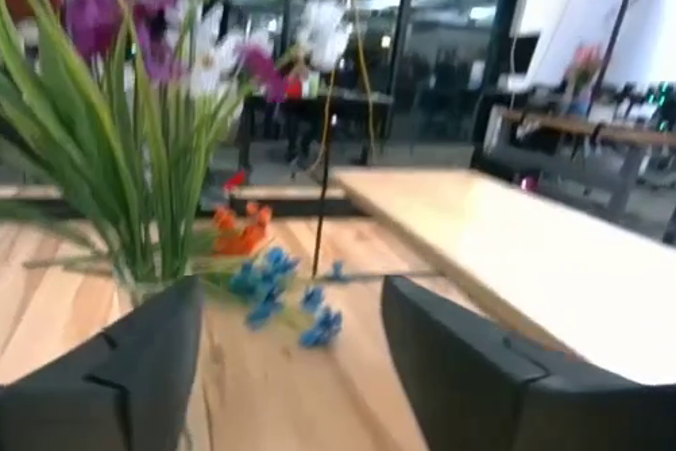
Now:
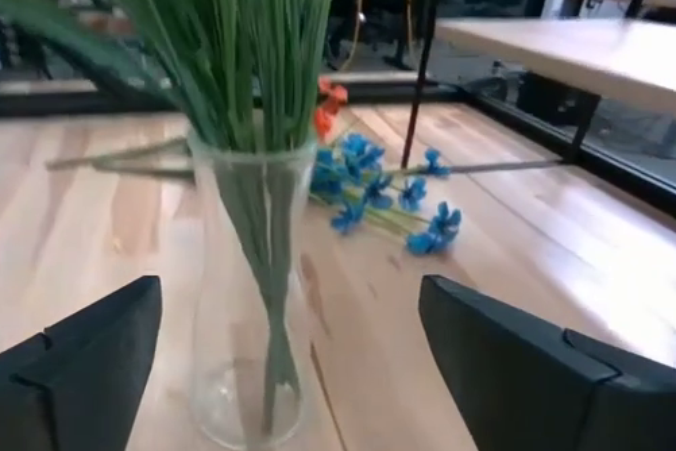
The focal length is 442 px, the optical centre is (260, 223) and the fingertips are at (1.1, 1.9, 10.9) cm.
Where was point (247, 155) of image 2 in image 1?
[151, 285]
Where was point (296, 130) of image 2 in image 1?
[179, 268]
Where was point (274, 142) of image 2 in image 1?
[168, 274]
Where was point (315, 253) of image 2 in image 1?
[226, 343]
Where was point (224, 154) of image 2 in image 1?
[136, 285]
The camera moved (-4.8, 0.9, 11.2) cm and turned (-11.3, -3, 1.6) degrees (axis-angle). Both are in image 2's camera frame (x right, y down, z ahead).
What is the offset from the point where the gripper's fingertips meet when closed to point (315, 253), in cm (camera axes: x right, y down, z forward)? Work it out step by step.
In image 1: (226, 343)
Lens distortion: small
Corrected for the turn = (226, 343) rotated by (11.3, 3, -1.6) degrees = (252, 253)
Parallax in x = 252 - 315 = -63 px
Pixels from centre = 252 - 260 = -8 px
Depth = (focal length * move right - pixels from centre * move ahead) / parallax = (442 * (-4.8) - (-8) * 11.2) / (-63) = (-2121.6 - (-89.6)) / (-63) = -2032 / (-63) = 32.3 cm
Right of the camera = (x - centre x) * depth / focal length = (315 - 260) * 32.3 / 442 = 4.0 cm
Down from the camera = (y - centre y) * depth / focal length = (253 - 223) * 32.3 / 442 = 2.2 cm
From the fingertips = (right, down, depth) - fingertips = (4.0, 2.2, 32.3) - (1.1, 1.9, 10.9) = (2.9, 0.3, 21.4) cm
Is that point where the fingertips would close? no
